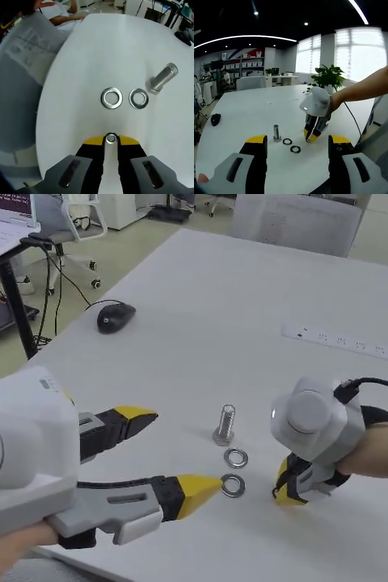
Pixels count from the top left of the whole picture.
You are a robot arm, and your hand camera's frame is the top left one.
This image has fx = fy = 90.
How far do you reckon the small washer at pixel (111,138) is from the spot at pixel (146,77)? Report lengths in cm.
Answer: Roughly 13 centimetres.
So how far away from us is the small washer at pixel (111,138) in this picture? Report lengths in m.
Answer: Roughly 0.12 metres.
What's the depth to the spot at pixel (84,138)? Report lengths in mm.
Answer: Roughly 125 millimetres.
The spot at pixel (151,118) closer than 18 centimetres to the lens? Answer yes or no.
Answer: Yes.
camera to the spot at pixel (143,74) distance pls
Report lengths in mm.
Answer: Roughly 142 millimetres.
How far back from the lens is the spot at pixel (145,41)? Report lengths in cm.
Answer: Roughly 17 centimetres.
